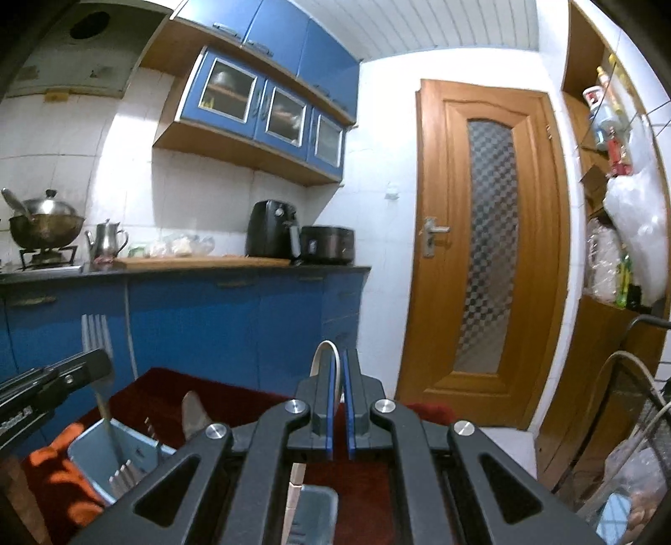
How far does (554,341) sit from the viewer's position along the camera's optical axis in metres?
0.928

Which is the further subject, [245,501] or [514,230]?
[514,230]

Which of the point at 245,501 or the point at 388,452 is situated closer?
the point at 245,501

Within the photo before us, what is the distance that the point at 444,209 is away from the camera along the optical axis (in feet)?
3.497

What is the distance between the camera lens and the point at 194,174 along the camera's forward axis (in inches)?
40.46

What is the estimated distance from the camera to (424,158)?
3.477ft

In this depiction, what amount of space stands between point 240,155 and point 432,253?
103.7 cm

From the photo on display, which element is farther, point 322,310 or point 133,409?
point 322,310

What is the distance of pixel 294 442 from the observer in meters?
0.069

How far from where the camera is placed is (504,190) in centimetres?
97.4

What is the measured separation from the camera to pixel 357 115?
1432 mm

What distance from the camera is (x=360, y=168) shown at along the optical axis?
4.823 feet

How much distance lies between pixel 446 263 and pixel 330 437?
115.3 centimetres

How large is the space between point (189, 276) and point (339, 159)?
1224 mm

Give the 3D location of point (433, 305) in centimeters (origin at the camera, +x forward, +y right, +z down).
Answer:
(113.5, 45.1, 6.7)

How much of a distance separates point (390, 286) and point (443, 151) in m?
0.798

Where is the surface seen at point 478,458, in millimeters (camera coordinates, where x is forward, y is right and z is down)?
(51, 39, 46)

